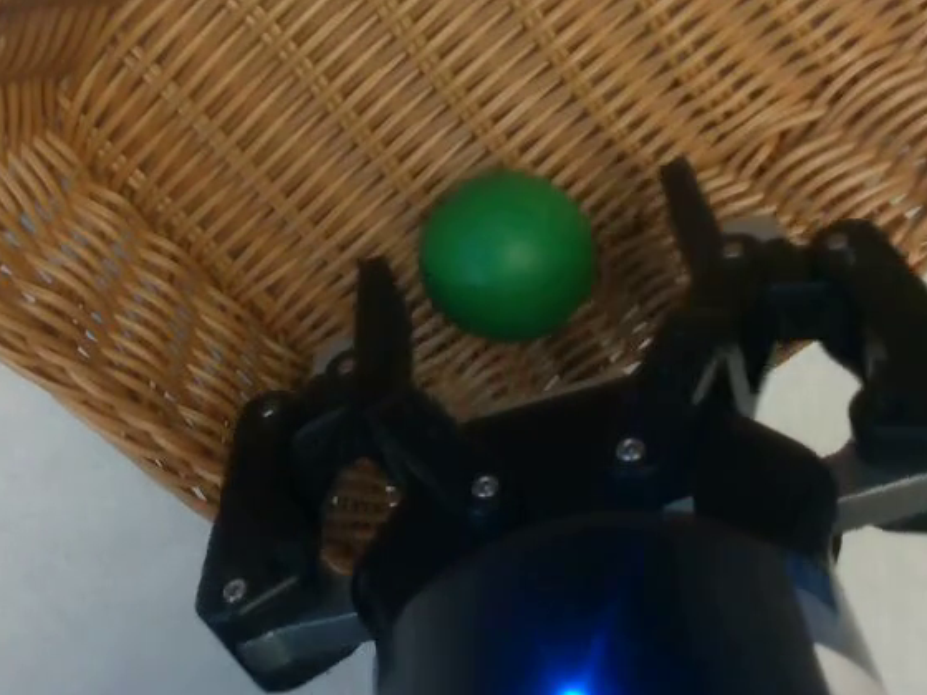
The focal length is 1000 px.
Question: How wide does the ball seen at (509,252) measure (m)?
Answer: 0.042 m

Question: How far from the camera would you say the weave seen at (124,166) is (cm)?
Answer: 26.5 cm

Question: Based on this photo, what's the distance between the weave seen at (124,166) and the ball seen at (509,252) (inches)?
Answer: 4.2 in

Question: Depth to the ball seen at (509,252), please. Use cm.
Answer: 23.3 cm

